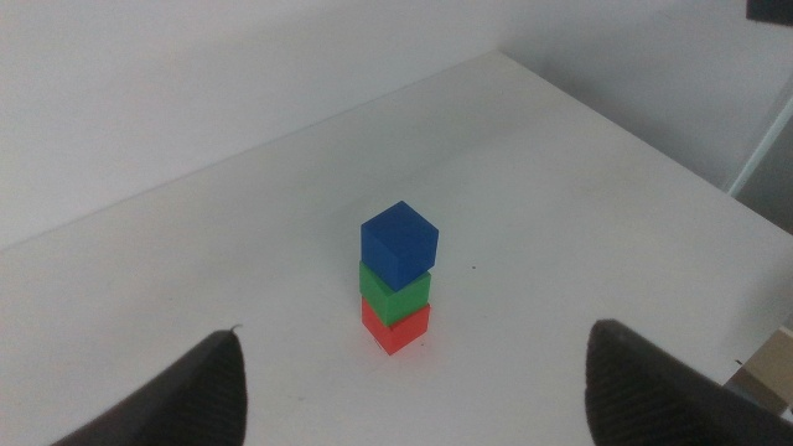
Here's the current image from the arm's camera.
From this vantage point, how far off is the blue cube at <398, 234> in inches?
=> The blue cube at <398, 234> sits about 19.0 in away.
From this photo, how wide is the blue cube at <398, 234> in inches?
=> Roughly 2.7 in.
How far into the scene is the green cube at <394, 304>, counting from the camera in inches?
=> The green cube at <394, 304> sits about 20.6 in away.
